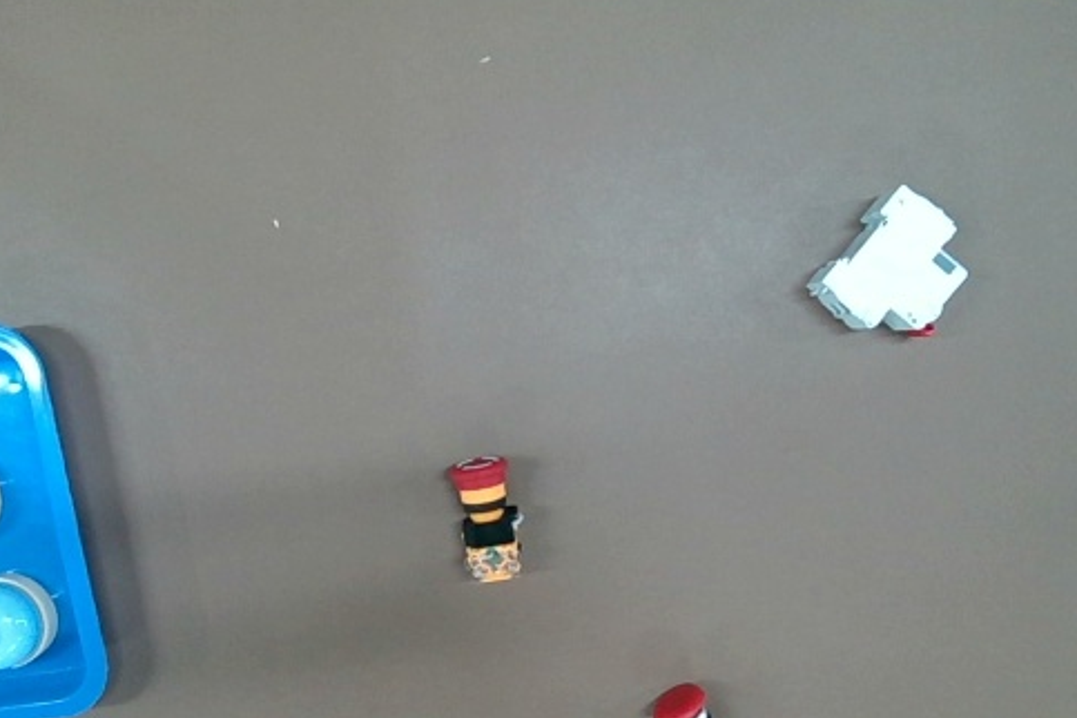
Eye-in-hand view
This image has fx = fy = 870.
What would you say the width of the white module is?
8.6 cm

camera to the white module distance pls
51.3 cm

